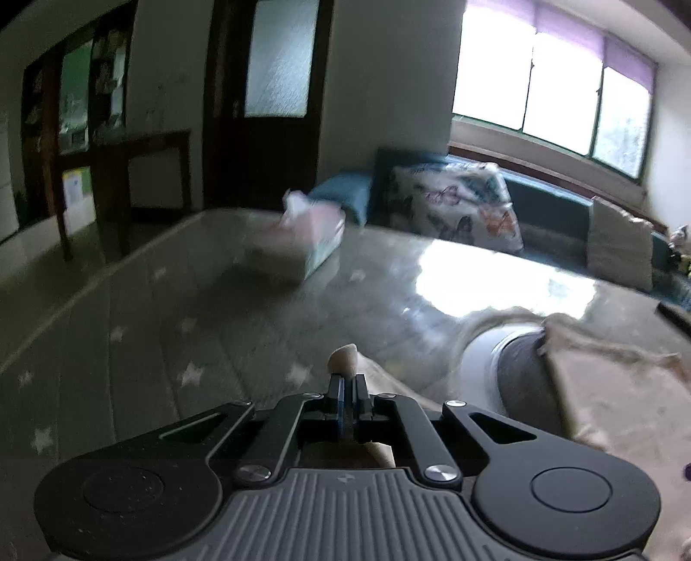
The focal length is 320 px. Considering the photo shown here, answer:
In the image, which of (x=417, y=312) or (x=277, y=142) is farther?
(x=277, y=142)

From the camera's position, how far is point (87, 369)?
0.208m

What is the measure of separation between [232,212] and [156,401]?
0.427m

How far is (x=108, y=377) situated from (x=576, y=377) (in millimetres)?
442

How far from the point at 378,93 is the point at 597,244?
1.586m

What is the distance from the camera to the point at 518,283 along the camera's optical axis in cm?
43.5

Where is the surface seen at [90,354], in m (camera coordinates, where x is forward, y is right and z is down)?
(0.222, -0.236, 0.047)

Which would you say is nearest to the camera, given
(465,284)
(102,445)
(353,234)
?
(102,445)

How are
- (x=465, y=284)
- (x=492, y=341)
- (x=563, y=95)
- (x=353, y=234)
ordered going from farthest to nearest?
(x=563, y=95)
(x=353, y=234)
(x=465, y=284)
(x=492, y=341)

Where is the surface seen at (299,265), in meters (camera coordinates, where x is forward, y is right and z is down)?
(0.351, -0.054, -0.043)

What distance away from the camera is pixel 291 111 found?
1.967 meters

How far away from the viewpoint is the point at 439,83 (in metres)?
1.470

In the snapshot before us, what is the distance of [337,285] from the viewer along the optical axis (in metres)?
0.368

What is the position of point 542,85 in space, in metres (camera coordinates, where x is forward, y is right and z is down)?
(1.800, 1.588, -1.786)

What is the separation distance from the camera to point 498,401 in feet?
0.803

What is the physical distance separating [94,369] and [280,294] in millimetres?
207

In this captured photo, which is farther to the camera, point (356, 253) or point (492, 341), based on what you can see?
point (356, 253)

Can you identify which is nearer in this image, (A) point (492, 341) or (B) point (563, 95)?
(A) point (492, 341)

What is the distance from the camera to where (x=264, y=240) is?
1.146 feet

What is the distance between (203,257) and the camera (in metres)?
0.391

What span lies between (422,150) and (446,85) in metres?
0.442

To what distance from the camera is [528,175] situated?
184.8cm

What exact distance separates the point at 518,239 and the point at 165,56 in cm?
258.6
